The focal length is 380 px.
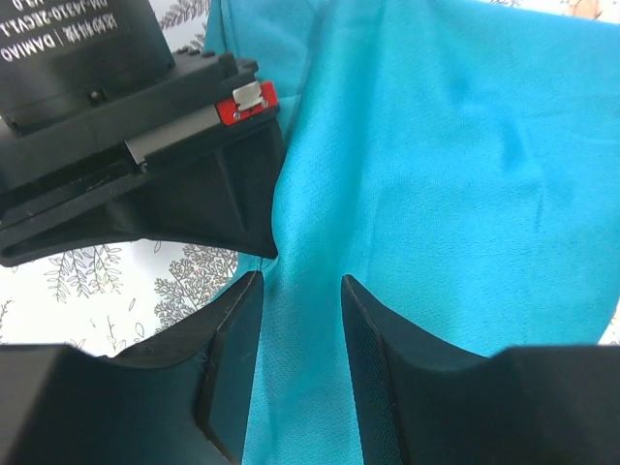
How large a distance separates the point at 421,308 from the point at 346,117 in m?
0.09

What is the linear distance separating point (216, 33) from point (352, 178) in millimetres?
99

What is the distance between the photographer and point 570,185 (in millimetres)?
174

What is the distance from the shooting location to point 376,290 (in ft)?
0.59

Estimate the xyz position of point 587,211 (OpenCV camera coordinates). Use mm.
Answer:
(132, -11, 174)

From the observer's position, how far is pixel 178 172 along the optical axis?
13.6 centimetres

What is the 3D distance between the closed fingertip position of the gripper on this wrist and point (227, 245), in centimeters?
3.6

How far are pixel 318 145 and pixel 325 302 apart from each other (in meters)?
0.07

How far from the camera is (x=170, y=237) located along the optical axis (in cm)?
14.5

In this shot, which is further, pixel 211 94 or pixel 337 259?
pixel 337 259

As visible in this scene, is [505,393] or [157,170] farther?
[157,170]

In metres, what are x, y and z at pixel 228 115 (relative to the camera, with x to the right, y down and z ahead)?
(-0.023, -0.037, 0.118)

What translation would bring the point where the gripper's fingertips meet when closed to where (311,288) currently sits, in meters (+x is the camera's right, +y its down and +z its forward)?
(0.005, 0.006, 0.022)

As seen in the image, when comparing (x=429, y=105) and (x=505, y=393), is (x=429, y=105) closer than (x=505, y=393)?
No

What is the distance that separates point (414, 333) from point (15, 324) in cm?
23.4

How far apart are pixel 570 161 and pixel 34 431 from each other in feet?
0.69

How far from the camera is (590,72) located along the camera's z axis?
171 millimetres

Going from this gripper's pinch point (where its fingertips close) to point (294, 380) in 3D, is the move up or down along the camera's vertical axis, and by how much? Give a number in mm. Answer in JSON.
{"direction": "down", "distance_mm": 49}

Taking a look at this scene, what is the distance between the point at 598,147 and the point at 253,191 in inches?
6.30

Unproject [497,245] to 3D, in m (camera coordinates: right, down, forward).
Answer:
(0.091, 0.004, 0.176)

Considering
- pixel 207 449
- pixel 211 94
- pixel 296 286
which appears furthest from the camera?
pixel 296 286

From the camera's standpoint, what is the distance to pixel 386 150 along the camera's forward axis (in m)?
0.17

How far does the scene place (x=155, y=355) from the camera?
0.07m

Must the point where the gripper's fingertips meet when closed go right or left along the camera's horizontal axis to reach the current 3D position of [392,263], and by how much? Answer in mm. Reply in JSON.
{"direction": "right", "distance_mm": 44}

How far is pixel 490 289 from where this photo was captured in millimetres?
177

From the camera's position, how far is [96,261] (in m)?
0.21

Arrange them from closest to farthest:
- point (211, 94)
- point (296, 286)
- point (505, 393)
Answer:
point (505, 393) → point (211, 94) → point (296, 286)
